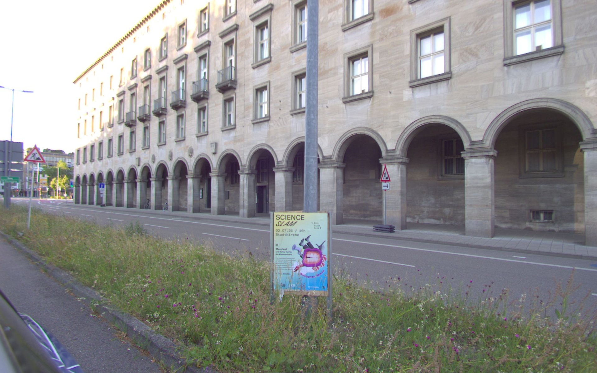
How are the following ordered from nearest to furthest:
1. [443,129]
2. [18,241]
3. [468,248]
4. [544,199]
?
1. [18,241]
2. [468,248]
3. [544,199]
4. [443,129]

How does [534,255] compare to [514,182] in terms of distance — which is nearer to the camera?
[534,255]

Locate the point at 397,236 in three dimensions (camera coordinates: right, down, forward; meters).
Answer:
(4.26, 2.06, 12.81)

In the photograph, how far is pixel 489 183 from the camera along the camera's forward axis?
12.0 m

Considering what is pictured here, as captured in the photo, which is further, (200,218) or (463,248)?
(200,218)

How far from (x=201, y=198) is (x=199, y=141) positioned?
25.0 ft

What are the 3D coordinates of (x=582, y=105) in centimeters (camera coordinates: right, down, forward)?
(961, -260, 1033)

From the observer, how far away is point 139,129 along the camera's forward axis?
112 ft

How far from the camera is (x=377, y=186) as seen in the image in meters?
18.8

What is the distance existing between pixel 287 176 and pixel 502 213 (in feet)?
37.5

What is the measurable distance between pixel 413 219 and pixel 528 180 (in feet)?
18.2

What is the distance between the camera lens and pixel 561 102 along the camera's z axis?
419 inches

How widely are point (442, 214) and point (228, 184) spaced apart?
18.9 meters

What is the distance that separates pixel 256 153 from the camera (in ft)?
70.4

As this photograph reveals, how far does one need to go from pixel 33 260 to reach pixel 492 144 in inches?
579

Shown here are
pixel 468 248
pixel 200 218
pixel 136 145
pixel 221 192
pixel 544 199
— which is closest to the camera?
pixel 468 248

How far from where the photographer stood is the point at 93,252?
6.95 meters

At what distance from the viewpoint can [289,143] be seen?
19137 mm

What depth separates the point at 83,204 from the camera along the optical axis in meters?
48.5

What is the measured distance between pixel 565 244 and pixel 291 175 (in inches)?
527

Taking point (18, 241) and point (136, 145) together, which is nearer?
point (18, 241)

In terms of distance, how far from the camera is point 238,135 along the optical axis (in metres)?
22.6

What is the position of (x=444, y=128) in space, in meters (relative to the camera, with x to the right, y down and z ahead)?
(7.95, -2.94, 16.40)
